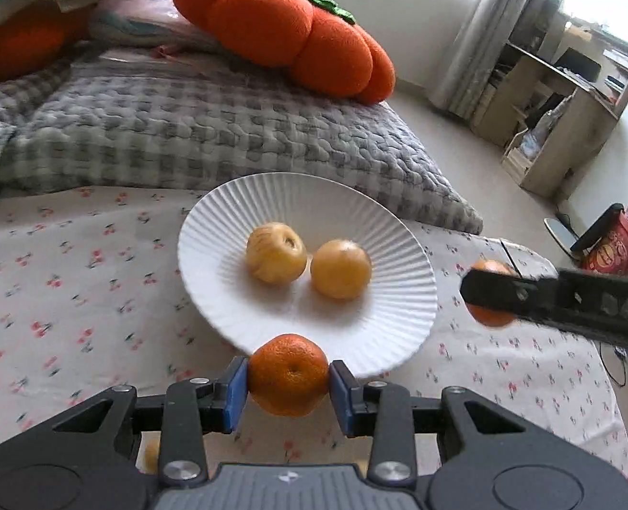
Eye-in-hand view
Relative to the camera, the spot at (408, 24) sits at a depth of 6 feet.
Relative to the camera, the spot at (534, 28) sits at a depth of 6 feet.
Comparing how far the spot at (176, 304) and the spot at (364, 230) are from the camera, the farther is the spot at (364, 230).
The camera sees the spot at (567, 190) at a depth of 6 feet.
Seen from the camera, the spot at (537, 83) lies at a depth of 6 feet.
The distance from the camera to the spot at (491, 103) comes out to 7 feet.
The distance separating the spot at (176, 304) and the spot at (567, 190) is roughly 7 feet.
